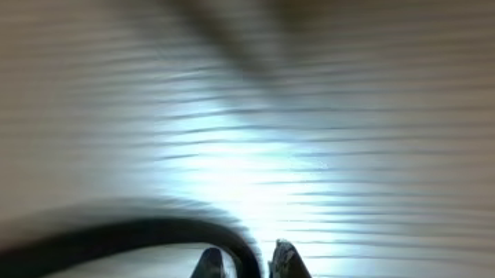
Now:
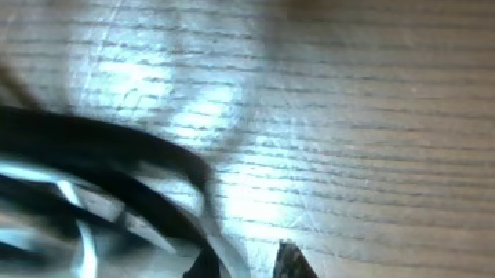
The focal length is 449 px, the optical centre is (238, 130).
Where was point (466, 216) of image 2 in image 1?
out of view
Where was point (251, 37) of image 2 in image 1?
[389, 110]
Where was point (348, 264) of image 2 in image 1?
out of view
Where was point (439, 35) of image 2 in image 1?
out of view
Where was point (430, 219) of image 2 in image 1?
out of view
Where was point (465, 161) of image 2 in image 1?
out of view
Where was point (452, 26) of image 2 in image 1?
out of view
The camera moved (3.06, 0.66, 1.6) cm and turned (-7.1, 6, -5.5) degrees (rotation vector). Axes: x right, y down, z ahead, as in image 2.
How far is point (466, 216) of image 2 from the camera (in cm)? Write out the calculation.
Same point in image 1: out of view, so can't triangulate
Depth: about 15.4 cm
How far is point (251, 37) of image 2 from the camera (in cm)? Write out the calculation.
Same point in image 1: (389, 110)
Lens distortion: small
With the camera's turn undone = (389, 110) rotated by (7.1, -6, 5.5) degrees = (343, 67)
Shift in x = 343 - 251 = 92 px
Pixels from centre = 343 - 238 = 105 px
Depth = (focal length * move right - pixels from centre * move ahead) / shift = (449 * 3.06 - 105 * 1.6) / 92 = (1373.94 - 168) / 92 = 1205.94 / 92 = 13.1 cm
